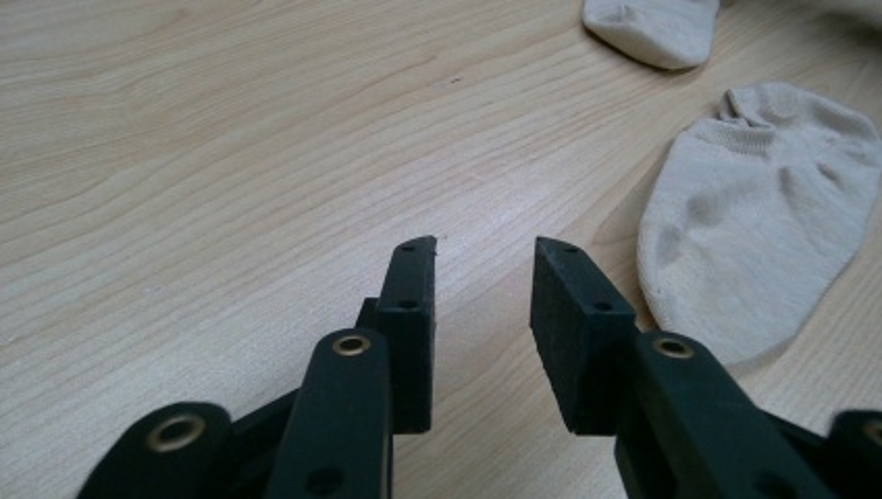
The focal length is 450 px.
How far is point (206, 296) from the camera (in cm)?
15.1
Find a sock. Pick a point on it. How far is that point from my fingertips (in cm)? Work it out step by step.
Where the fingertips would meet: pixel (479, 279), depth ~ 11.4 cm
Sock: pixel (764, 196), depth ~ 19.6 cm
Forward = object depth - fingertip depth = 19.6 - 11.4 = 8.2 cm
Right of the fingertips ~ 13.2 cm
Down from the fingertips ~ -3.1 cm
Total distance = sqrt(forward**2 + right**2 + down**2) = sqrt(8.2**2 + 13.2**2 + (-3.1)**2) = 15.8 cm
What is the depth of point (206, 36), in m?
0.223
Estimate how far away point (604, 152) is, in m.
0.209
